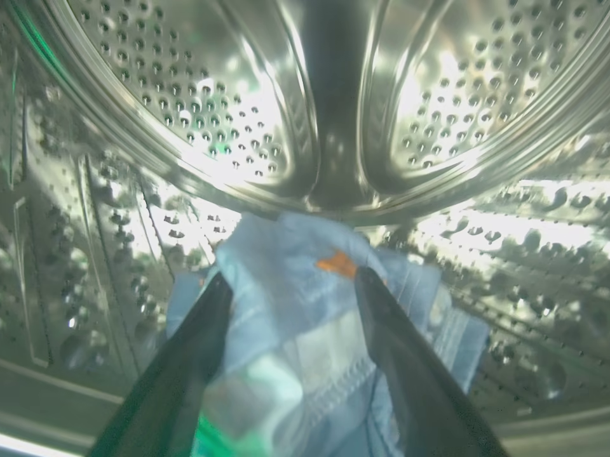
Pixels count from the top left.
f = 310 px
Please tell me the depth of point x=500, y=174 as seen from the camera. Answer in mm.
302
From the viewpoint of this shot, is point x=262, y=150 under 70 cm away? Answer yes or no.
Yes
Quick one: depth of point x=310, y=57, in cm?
25.6
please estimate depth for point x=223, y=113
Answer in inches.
12.0
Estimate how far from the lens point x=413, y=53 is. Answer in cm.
25.1
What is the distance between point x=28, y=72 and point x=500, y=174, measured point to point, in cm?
42.6
